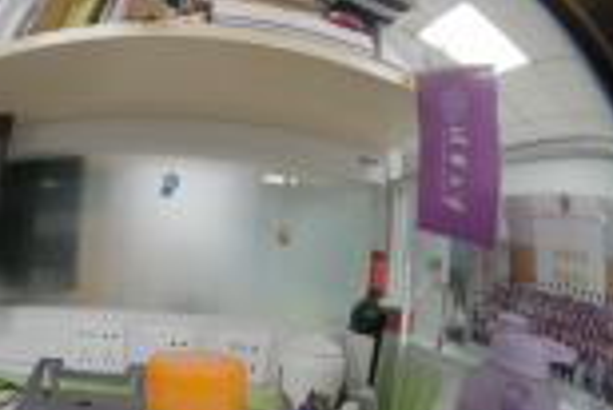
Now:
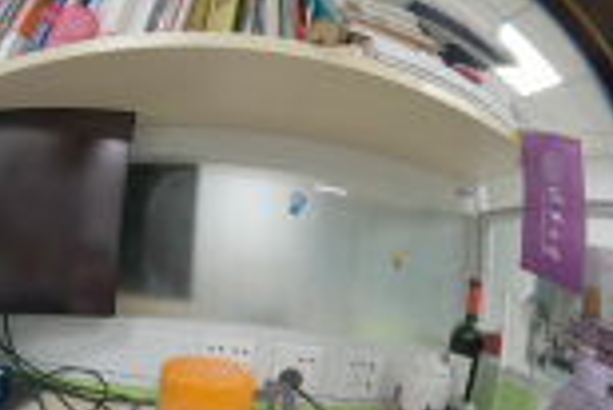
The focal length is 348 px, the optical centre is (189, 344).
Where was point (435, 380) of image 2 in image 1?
[323, 361]
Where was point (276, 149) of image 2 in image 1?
[148, 133]
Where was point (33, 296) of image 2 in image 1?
out of view
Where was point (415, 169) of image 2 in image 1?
[307, 139]
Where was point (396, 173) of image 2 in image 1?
[281, 145]
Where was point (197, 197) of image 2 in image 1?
[70, 187]
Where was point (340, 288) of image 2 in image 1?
[217, 268]
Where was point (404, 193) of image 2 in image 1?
[291, 165]
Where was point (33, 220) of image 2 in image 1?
out of view
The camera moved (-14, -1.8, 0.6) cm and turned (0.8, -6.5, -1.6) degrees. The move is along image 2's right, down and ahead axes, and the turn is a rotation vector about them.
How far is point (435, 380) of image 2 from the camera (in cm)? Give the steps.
In image 1: (323, 361)
Lens distortion: too large to triangulate
Estimated depth ~ 42.0 cm
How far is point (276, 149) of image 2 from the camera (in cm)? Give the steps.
In image 1: (148, 133)
Lens distortion: too large to triangulate
Estimated depth ~ 48.2 cm
